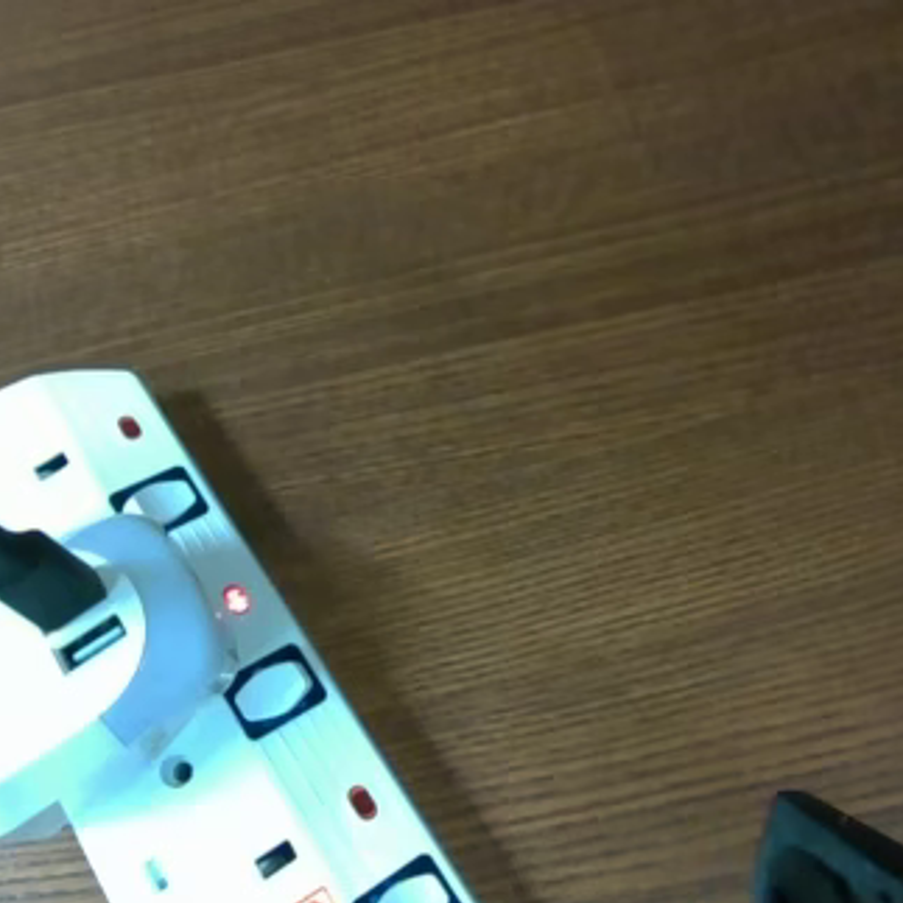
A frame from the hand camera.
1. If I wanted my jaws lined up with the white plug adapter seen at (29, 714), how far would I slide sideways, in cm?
left: 5.6
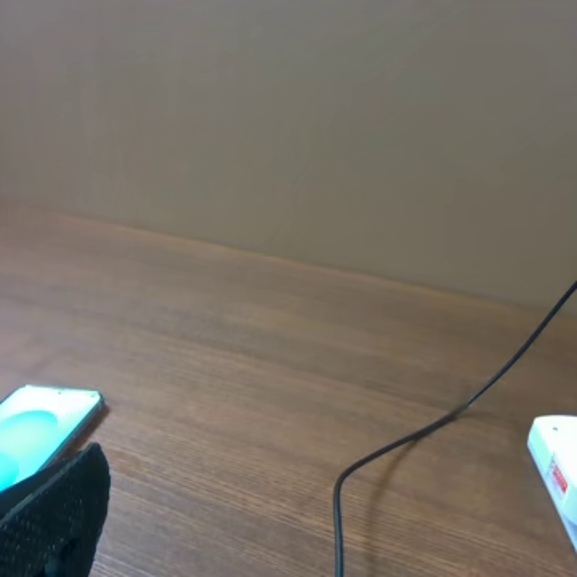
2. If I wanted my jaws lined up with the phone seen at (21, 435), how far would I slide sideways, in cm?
left: 22.6
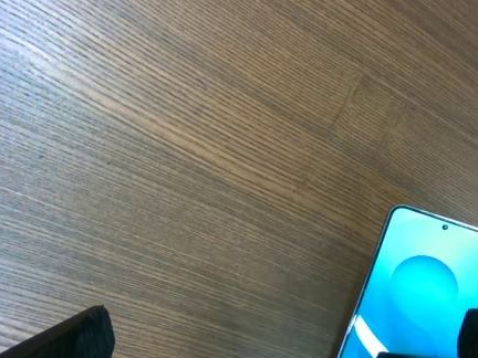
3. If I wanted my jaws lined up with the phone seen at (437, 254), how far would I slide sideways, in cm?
right: 10.2
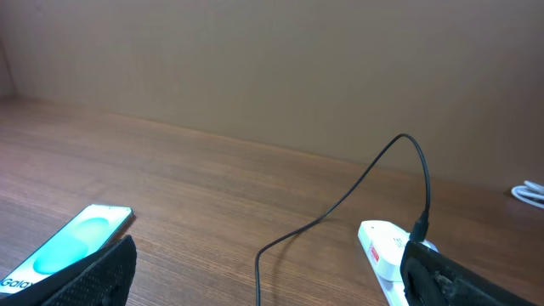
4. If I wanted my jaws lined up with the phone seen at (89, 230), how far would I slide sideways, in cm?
left: 22.6
